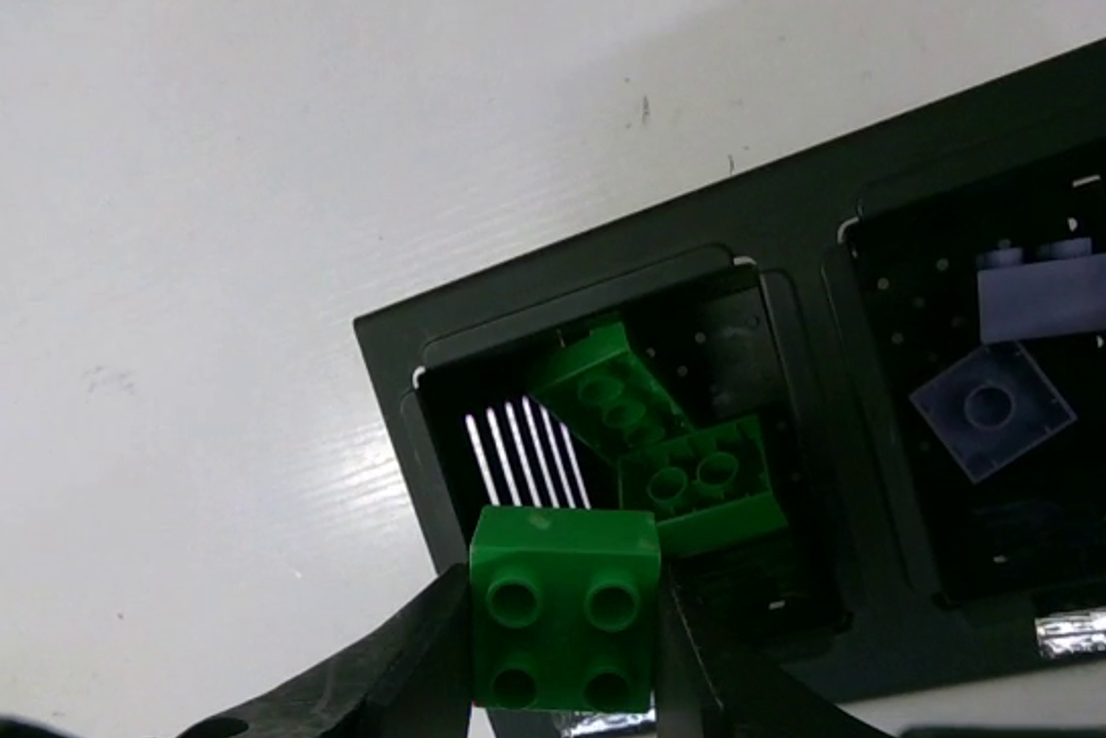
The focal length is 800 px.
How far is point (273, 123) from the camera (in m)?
0.31
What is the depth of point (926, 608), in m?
0.15
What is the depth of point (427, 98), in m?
0.29
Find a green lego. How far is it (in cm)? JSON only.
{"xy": [562, 578], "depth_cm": 13.5}
